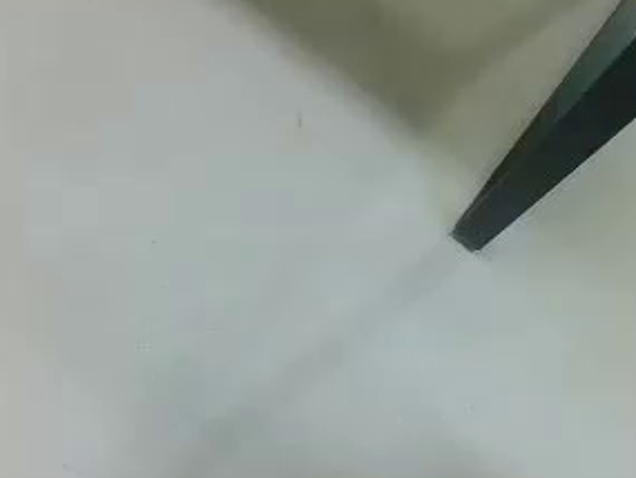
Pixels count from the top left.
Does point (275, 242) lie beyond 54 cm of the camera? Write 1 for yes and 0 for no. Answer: 0
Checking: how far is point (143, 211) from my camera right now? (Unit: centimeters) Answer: Depth: 26.0 cm.
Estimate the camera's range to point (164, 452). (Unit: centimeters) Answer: It's roughly 24.4 cm from the lens.
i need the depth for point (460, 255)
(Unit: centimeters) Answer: It's roughly 26.4 cm from the lens.
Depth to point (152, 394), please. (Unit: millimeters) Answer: 247 mm, roughly.
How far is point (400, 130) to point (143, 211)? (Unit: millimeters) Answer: About 90 mm apart.
